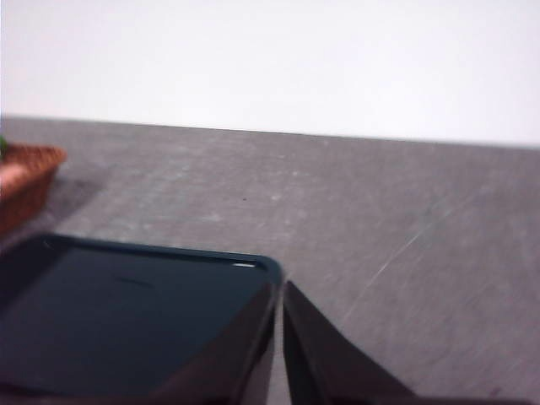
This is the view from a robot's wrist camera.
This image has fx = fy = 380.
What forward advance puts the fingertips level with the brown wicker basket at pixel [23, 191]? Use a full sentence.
To be level with the brown wicker basket at pixel [23, 191], the gripper must still advance 0.267 metres.
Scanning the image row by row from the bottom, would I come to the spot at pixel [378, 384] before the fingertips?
Yes.
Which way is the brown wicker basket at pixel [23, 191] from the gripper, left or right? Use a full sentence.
The brown wicker basket at pixel [23, 191] lies to the gripper's left.
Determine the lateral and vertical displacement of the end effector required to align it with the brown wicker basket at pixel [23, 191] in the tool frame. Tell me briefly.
It's 0.262 metres to the left and 0.061 metres down.
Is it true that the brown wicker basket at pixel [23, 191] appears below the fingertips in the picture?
No.
